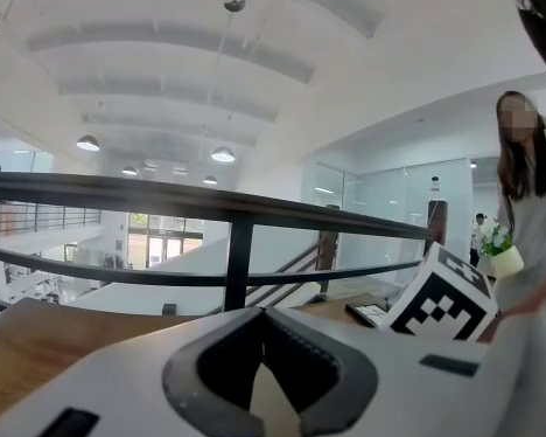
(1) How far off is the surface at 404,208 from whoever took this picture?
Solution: About 123.4 inches
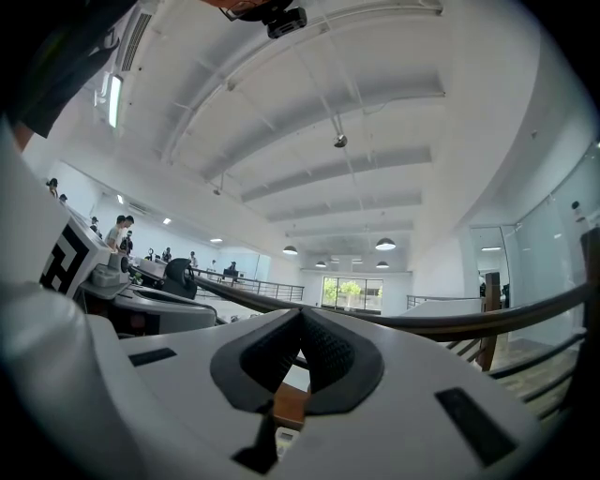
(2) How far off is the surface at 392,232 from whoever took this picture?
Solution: About 182.4 inches
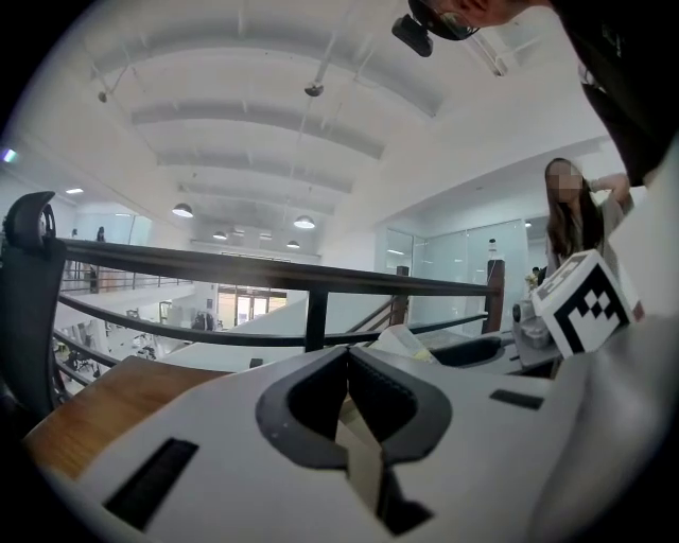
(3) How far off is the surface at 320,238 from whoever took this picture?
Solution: About 256.4 inches
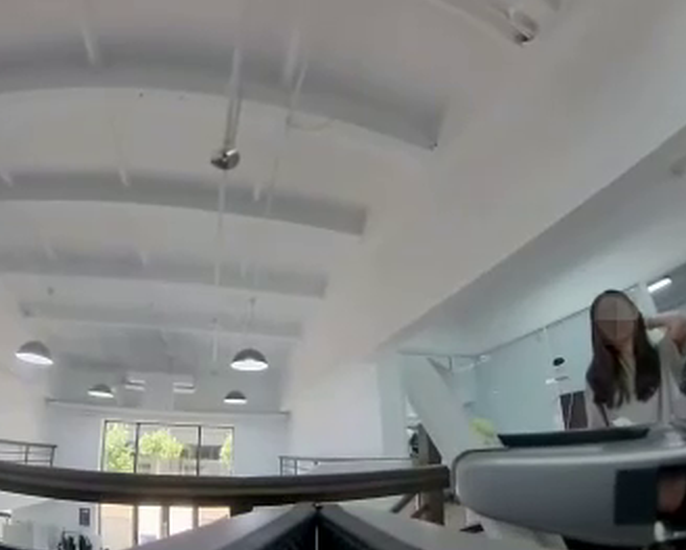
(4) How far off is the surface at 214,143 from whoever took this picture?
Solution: About 114.1 inches
